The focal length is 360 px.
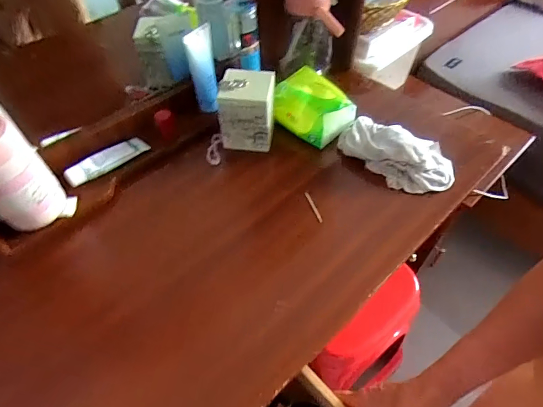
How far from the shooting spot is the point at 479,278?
1.41 metres

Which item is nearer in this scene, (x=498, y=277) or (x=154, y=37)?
(x=154, y=37)

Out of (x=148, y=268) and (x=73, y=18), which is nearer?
(x=148, y=268)

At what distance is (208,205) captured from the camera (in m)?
0.57

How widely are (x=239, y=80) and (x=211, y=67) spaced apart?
75mm

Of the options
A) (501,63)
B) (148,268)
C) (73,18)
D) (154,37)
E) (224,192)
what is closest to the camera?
(148,268)

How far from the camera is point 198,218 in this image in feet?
1.83

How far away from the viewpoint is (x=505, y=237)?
133.8cm

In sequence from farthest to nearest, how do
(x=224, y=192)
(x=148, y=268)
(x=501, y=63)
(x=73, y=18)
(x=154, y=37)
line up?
(x=501, y=63), (x=73, y=18), (x=154, y=37), (x=224, y=192), (x=148, y=268)

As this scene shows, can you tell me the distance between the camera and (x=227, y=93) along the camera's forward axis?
1.868ft

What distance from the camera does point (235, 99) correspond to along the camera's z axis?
1.855 feet

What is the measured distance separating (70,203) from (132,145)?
0.14m

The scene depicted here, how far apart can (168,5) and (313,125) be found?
528 millimetres

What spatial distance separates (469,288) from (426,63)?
2.854 feet

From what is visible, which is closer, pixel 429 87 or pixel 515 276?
pixel 429 87

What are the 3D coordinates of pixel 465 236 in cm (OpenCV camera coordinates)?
(72.5, 12.3, 136.2)

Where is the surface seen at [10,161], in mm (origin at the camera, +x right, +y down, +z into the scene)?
(-326, -53, 456)

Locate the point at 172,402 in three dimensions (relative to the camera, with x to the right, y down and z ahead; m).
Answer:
(-0.113, 0.228, 0.416)

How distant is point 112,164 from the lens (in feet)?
1.93

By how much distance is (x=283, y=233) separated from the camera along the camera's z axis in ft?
1.77

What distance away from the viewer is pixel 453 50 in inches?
47.40

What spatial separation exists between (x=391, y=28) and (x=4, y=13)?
3.309ft

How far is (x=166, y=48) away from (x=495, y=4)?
1.40 m
